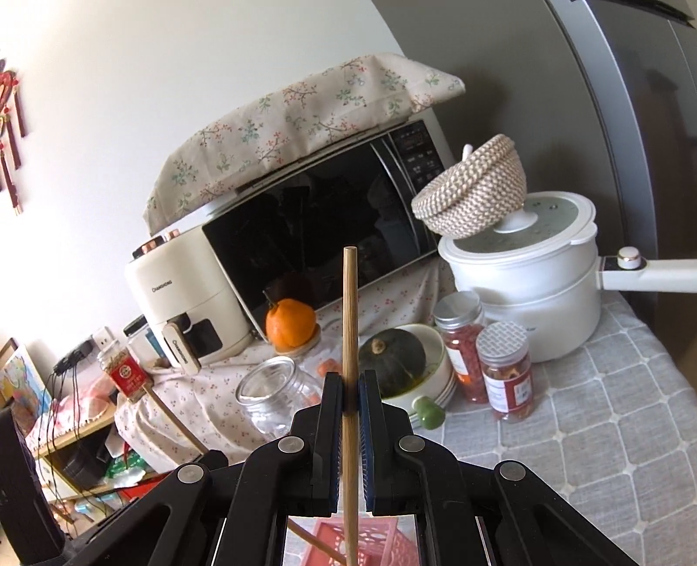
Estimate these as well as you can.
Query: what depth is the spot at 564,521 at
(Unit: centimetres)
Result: 4.3cm
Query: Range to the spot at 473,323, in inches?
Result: 13.5in
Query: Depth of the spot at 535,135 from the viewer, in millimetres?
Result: 484mm
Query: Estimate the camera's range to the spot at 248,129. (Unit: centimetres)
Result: 46.7cm
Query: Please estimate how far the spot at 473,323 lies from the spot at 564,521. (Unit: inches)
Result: 12.4in
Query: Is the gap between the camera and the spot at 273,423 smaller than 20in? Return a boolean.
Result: true
